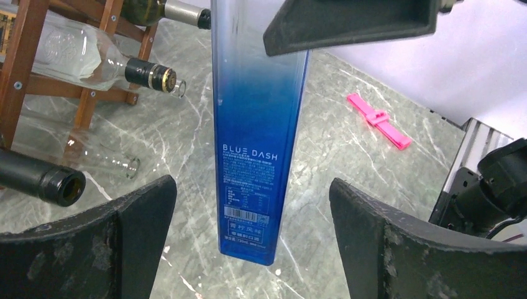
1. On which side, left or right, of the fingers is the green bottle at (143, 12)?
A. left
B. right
A. left
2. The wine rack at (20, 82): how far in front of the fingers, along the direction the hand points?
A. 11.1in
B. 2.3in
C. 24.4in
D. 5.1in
D. 5.1in
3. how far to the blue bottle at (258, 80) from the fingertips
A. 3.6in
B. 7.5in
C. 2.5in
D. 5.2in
C. 2.5in
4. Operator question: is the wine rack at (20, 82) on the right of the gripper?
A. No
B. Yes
A. No
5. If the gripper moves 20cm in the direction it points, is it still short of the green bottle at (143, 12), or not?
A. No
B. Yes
B. Yes
